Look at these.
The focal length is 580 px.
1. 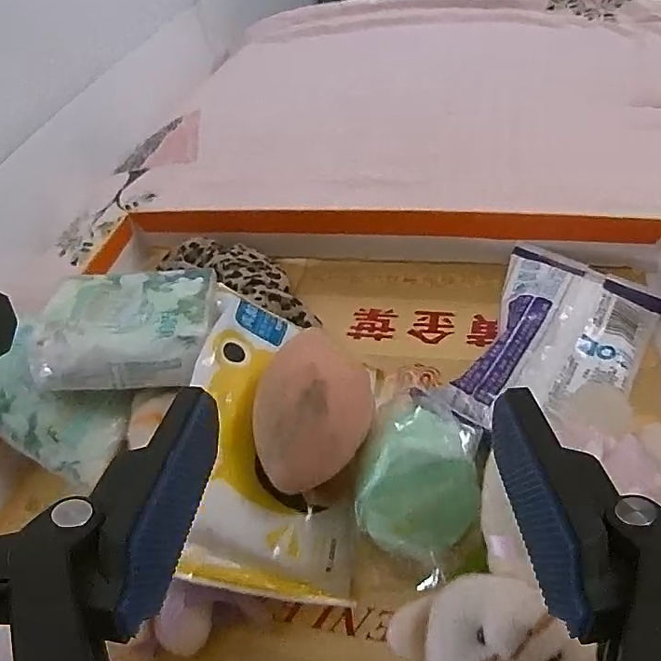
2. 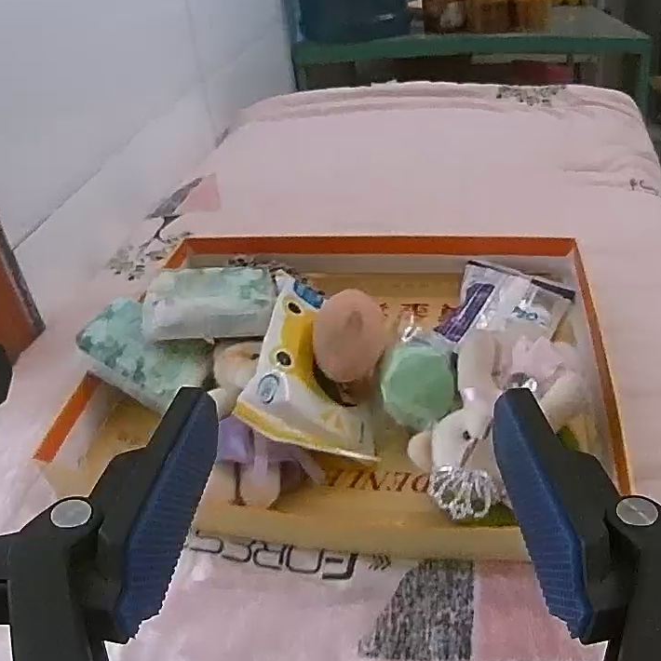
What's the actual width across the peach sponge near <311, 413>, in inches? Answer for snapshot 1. 1.5
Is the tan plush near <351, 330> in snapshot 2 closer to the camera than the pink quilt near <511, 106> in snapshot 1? yep
